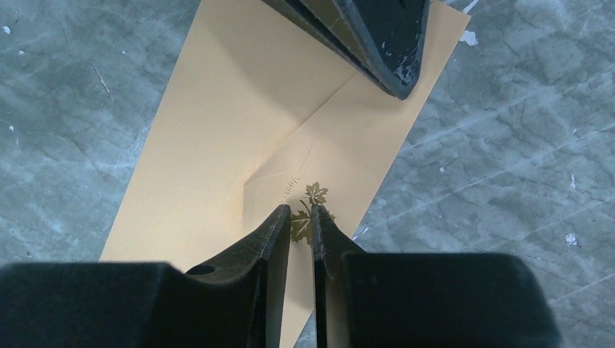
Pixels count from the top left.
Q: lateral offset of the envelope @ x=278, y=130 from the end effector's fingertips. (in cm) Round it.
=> 1 cm to the left
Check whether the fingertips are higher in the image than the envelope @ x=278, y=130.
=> no
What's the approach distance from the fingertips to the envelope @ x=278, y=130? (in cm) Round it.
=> 3 cm
